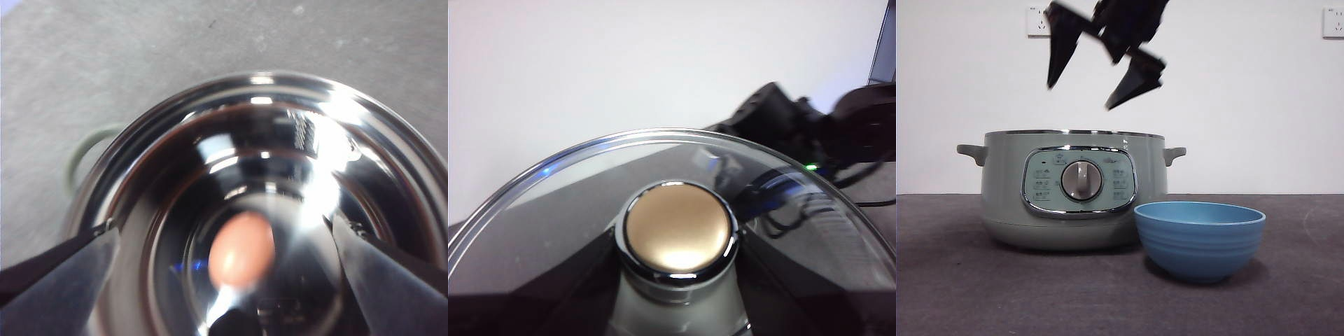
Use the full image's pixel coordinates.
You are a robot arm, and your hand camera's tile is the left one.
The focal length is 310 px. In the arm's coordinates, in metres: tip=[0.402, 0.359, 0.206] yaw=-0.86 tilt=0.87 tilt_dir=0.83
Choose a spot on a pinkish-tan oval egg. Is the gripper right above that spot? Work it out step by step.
Pinkish-tan oval egg: at (241, 249)
Where the gripper would land: (247, 271)
Gap right in the picture ≈ -0.004 m
Gap up in the picture ≈ 0.014 m
Picture right, in the arm's axes = (cos(yaw), sin(yaw)) = (cos(-0.86), sin(-0.86)) = (0.652, -0.758)
Picture up, in the arm's axes = (-sin(yaw), cos(yaw)) = (0.758, 0.652)
Move = gap right × picture right + gap up × picture up = -0.004 × (0.652, -0.758) + 0.014 × (0.758, 0.652) = (0.008, 0.012) m
Target = tip + move = (0.402, 0.359) + (0.008, 0.012) = (0.410, 0.371) m
Distance to move = √(0.008² + 0.012²) = 0.014 m
Lined up (within 0.02 m)? 0.014 < 0.02, so yes
